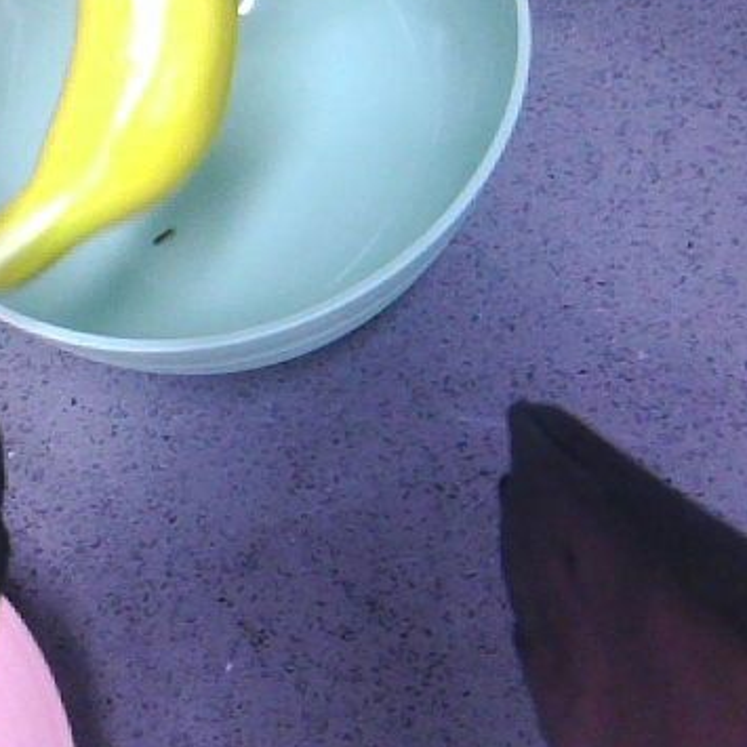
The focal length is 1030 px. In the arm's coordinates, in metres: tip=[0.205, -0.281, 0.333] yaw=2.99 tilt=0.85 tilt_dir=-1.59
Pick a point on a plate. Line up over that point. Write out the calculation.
Plate: at (13, 737)
Going straight down, the gripper lands at: (318, 689)
Gap right in the picture ≈ -0.085 m
Gap up in the picture ≈ -0.014 m
Picture right, in the arm's axes = (cos(yaw), sin(yaw)) = (cos(2.99), sin(2.99)) = (-0.989, 0.151)
Picture up, in the arm's axes = (-sin(yaw), cos(yaw)) = (-0.151, -0.989)
Move = gap right · picture right + gap up · picture up = -0.085 · (-0.989, 0.151) + (-0.014) · (-0.151, -0.989) = (0.086, 0.001) m
Goal = tip + move = (0.205, -0.281) + (0.086, 0.001) = (0.291, -0.280) m
Distance to move = √(0.086² + 0.001²) = 0.086 m
Lined up before moving (within 0.02 m)? 0.086 ≥ 0.02, so no
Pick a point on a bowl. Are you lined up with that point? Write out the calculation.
Bowl: at (377, 91)
Going straight down, the gripper lands at: (318, 689)
Gap right in the picture ≈ 0.024 m
Gap up in the picture ≈ 0.192 m
Picture right, in the arm's axes = (cos(yaw), sin(yaw)) = (cos(2.99), sin(2.99)) = (-0.989, 0.151)
Picture up, in the arm's axes = (-sin(yaw), cos(yaw)) = (-0.151, -0.989)
Move = gap right · picture right + gap up · picture up = 0.024 · (-0.989, 0.151) + 0.192 · (-0.151, -0.989) = (-0.053, -0.186) m
Goal = tip + move = (0.205, -0.281) + (-0.053, -0.186) = (0.152, -0.467) m
Distance to move = √((-0.053)² + (-0.186)²) = 0.193 m
Lined up (within 0.02 m)? 0.193 ≥ 0.02, so no
